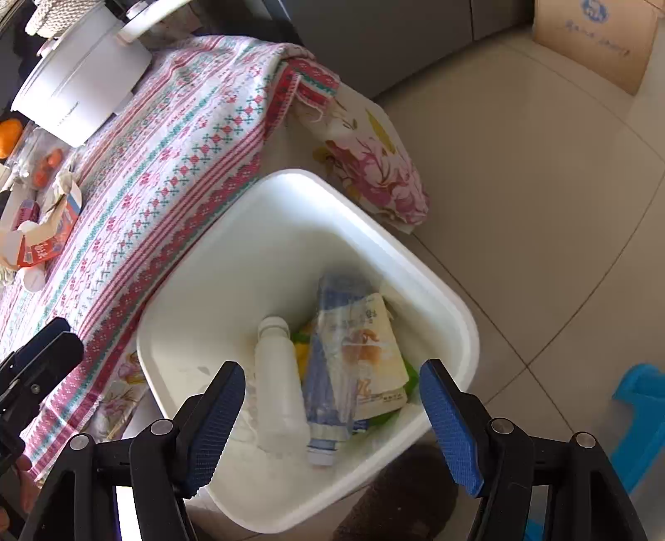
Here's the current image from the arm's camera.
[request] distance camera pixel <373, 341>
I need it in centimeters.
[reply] Pixel <373, 341> sits about 38.0 centimeters away.
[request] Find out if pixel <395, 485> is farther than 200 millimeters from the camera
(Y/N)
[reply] Y
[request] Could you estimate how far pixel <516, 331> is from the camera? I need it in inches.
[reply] Pixel <516, 331> sits about 15.4 inches away.
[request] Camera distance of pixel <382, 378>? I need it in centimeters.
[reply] The depth is 37.1 centimeters.
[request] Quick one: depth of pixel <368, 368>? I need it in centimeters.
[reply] 37.1 centimeters from the camera.
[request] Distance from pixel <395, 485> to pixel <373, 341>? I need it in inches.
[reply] I'd say 7.5 inches.
